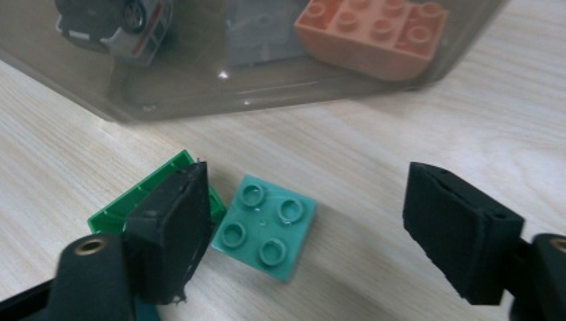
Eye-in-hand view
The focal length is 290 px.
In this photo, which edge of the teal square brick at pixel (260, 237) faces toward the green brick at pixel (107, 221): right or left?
left
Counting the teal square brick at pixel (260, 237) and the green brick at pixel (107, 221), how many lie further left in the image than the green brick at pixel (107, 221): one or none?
none
